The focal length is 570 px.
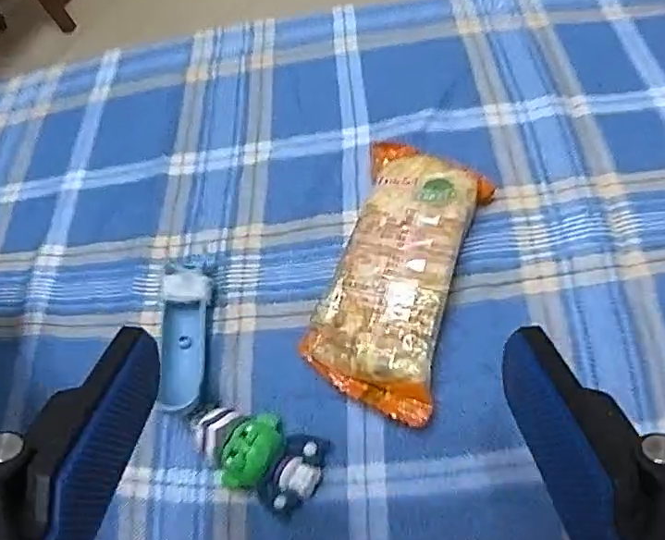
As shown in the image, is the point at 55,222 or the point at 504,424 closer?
the point at 504,424

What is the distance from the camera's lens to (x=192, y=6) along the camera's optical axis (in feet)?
4.451

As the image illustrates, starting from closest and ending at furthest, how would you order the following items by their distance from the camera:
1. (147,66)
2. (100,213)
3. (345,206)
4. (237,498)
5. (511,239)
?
(237,498), (511,239), (345,206), (100,213), (147,66)

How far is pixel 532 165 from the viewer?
228mm

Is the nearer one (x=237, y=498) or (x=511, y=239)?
(x=237, y=498)

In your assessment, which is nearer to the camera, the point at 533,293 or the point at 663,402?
the point at 663,402

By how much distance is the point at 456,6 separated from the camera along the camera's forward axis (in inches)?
11.40

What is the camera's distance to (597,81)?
243 mm

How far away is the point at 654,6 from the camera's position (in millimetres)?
262

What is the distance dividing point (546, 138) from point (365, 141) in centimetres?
8.2

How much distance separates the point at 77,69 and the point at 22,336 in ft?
0.635

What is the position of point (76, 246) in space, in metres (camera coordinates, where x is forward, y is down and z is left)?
(0.259, -0.009, 0.125)

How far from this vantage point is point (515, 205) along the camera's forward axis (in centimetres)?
22.1

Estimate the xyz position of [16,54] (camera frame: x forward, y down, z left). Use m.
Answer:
(1.463, -0.634, 0.983)

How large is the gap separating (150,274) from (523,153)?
0.171m

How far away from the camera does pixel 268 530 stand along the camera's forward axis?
17.9 centimetres

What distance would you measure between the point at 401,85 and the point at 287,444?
177 millimetres

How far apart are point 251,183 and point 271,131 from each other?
0.032 meters

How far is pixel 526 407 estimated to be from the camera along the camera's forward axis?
0.342ft

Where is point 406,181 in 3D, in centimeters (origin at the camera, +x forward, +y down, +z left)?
(21.1, -3.3, -2.8)

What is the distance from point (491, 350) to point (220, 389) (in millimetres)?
100

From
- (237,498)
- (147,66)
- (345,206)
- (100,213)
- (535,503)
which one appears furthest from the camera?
(147,66)

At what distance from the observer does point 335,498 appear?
181 millimetres
